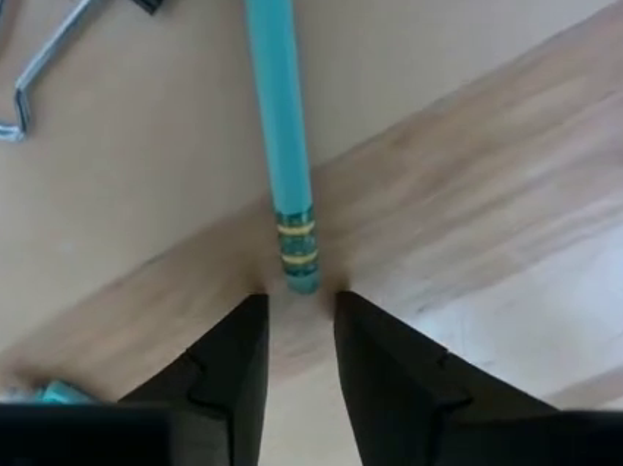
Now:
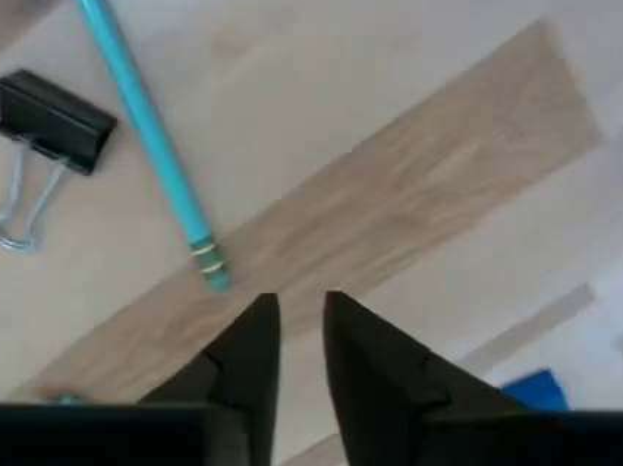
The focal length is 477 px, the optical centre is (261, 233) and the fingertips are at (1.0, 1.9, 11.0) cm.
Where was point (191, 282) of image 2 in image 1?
[261, 229]
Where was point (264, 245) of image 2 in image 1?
[400, 175]
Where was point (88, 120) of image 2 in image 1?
out of view
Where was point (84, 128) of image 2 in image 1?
out of view
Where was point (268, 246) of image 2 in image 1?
[407, 179]
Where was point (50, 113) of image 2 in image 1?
out of view
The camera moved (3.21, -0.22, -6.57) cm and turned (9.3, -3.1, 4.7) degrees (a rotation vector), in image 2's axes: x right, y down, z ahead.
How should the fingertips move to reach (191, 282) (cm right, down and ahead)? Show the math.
Match in image 1: (261, 229)
Lens distortion: small
Without the rotation = (261, 229) rotated by (-9.3, 3.1, -4.7) degrees = (290, 306)
Shift in x = 290 - 191 = 99 px
Pixels from centre = 290 - 261 = 29 px
Depth = (focal length * move right - pixels from centre * move ahead) / shift = (477 * 3.21 - 29 * (-6.57)) / 99 = (1531.17 - (-190.53)) / 99 = 1721.7 / 99 = 17.4 cm
Right of the camera = (x - centre x) * depth / focal length = (191 - 261) * 17.4 / 477 = -2.6 cm
Down from the camera = (y - centre y) * depth / focal length = (282 - 233) * 17.4 / 477 = 1.8 cm
Offset = (right, down, depth) - fingertips = (-2.6, 1.8, 17.4) - (1.0, 1.9, 11.0) = (-3.6, -0.1, 6.4) cm
Would closing now pinch that exact spot? no
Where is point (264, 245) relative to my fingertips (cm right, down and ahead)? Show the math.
Match in image 1: (400, 175)
Lens distortion: small
Without the rotation = (400, 175) rotated by (-9.3, 3.1, -4.7) degrees = (425, 240)
Shift in x = 425 - 264 = 161 px
Pixels from centre = 425 - 261 = 164 px
Depth = (focal length * move right - pixels from centre * move ahead) / shift = (477 * 3.21 - 164 * (-6.57)) / 161 = (1531.17 - (-1077.48)) / 161 = 2608.65 / 161 = 16.2 cm
Right of the camera = (x - centre x) * depth / focal length = (264 - 261) * 16.2 / 477 = 0.1 cm
Down from the camera = (y - centre y) * depth / focal length = (245 - 233) * 16.2 / 477 = 0.4 cm
Offset = (right, down, depth) - fingertips = (0.1, 0.4, 16.2) - (1.0, 1.9, 11.0) = (-0.9, -1.5, 5.2) cm
Would closing now pinch that exact spot? no
